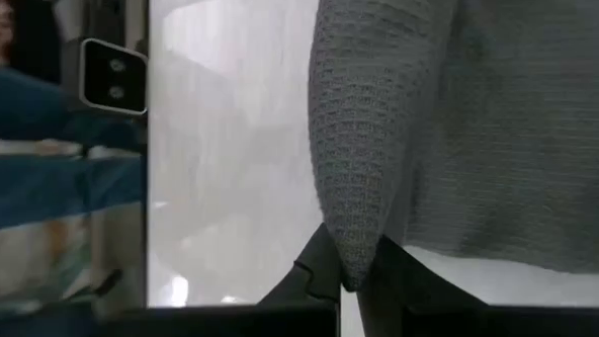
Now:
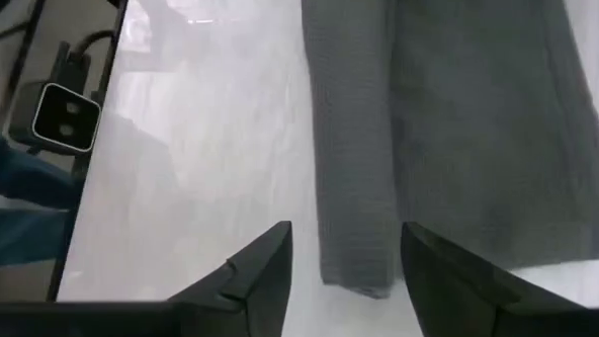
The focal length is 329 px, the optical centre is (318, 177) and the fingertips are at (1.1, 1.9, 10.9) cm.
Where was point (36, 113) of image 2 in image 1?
[81, 78]
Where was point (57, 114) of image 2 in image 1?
[103, 76]
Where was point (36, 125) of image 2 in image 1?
[86, 92]
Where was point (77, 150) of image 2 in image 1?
[133, 113]
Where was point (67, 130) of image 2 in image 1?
[117, 91]
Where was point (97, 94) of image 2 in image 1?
[141, 43]
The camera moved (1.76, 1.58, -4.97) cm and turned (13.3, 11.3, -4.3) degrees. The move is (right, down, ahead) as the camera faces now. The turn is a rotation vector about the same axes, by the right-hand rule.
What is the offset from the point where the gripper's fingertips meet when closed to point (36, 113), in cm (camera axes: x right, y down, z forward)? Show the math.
In image 1: (81, 78)
Lens distortion: small
Corrected for the turn = (81, 78) rotated by (-13.3, -11.3, 4.3) degrees = (-11, 125)
Parallax in x = -11 - 36 = -47 px
Pixels from centre = -11 - 318 = -329 px
Depth = (focal length * move right - pixels from centre * move ahead) / parallax = (329 * 1.76 - (-329) * (-4.97)) / (-47) = (579.04 - 1635.13) / (-47) = -1056.09 / (-47) = 22.5 cm
Right of the camera ~ -19.5 cm
Down from the camera ~ -4.4 cm
Offset = (right, down, depth) - fingertips = (-19.5, -4.4, 22.5) - (1.1, 1.9, 10.9) = (-20.6, -6.3, 11.6) cm
Would the fingertips close on that exact spot? no
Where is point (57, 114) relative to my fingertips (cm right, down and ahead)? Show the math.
In image 1: (103, 76)
Lens distortion: small
Corrected for the turn = (103, 76) rotated by (-13.3, -11.3, 4.3) degrees = (18, 126)
Parallax in x = 18 - 57 = -39 px
Pixels from centre = 18 - 318 = -300 px
Depth = (focal length * move right - pixels from centre * move ahead) / parallax = (329 * 1.76 - (-300) * (-4.97)) / (-39) = (579.04 - 1491) / (-39) = -911.96 / (-39) = 23.4 cm
Right of the camera ~ -18.8 cm
Down from the camera ~ -4.5 cm
Offset = (right, down, depth) - fingertips = (-18.8, -4.5, 23.4) - (1.1, 1.9, 10.9) = (-19.9, -6.4, 12.5) cm
Would the fingertips close on that exact spot? no
